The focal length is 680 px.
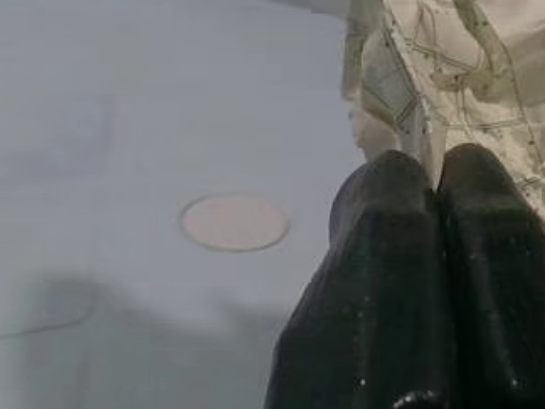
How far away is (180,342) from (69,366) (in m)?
0.035

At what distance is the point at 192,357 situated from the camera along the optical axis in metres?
0.235

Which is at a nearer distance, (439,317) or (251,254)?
(439,317)

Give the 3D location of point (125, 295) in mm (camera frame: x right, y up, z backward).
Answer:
(-53, -32, -263)

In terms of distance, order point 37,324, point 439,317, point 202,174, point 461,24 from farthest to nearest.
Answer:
point 202,174
point 37,324
point 461,24
point 439,317

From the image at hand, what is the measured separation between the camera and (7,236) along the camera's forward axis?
294mm

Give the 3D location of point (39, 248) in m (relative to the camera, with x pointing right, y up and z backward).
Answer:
(-0.091, -0.016, -0.287)

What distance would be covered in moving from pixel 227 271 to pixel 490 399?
0.717 ft

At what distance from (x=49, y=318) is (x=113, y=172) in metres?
0.110

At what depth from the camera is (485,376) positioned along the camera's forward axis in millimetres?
61

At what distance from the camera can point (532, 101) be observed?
5.16 inches

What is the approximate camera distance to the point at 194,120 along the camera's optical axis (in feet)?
1.338

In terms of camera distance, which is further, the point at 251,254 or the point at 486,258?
the point at 251,254

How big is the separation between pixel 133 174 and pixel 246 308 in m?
0.119

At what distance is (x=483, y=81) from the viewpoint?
129mm

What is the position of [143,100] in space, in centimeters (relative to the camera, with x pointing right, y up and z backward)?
(-7.9, 6.6, -43.4)

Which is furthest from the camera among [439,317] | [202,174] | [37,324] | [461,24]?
[202,174]

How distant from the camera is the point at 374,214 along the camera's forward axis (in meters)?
0.074

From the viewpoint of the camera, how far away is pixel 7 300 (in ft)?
0.848

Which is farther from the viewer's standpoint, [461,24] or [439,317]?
[461,24]

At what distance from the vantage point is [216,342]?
24.1cm

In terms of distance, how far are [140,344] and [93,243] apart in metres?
0.066
